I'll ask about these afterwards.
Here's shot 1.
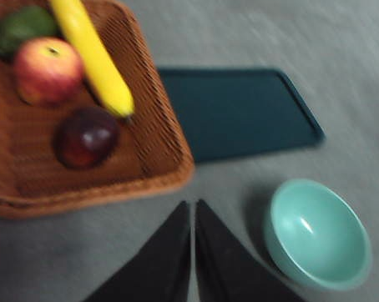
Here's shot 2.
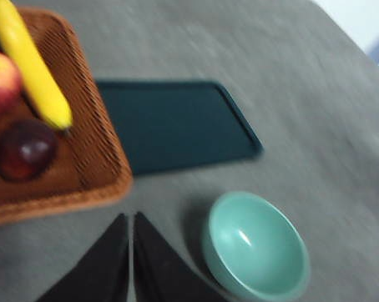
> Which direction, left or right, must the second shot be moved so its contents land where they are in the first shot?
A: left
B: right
B
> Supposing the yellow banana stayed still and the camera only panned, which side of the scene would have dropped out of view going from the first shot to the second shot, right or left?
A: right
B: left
B
